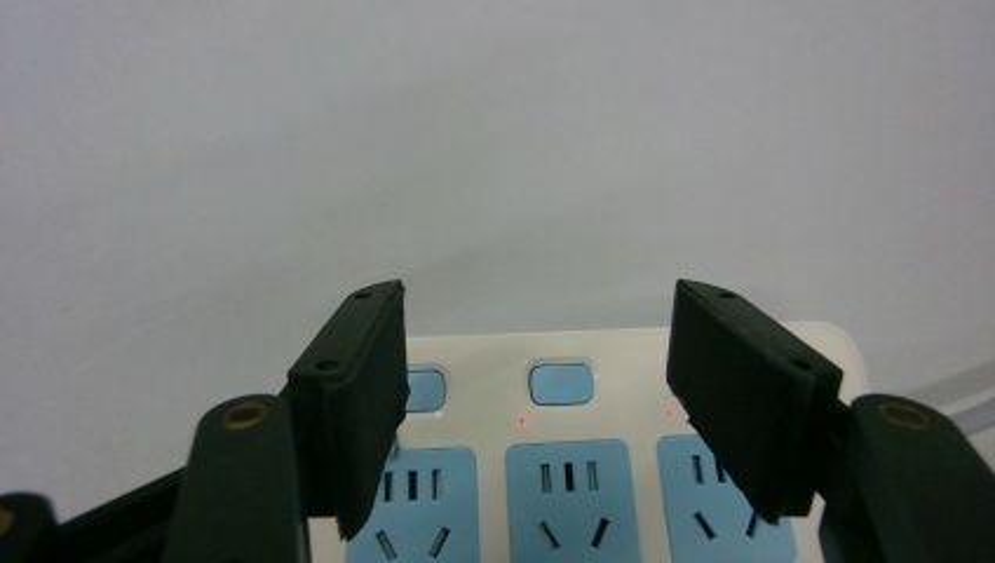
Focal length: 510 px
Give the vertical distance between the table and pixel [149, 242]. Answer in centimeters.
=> 0.0cm
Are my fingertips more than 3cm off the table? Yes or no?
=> yes
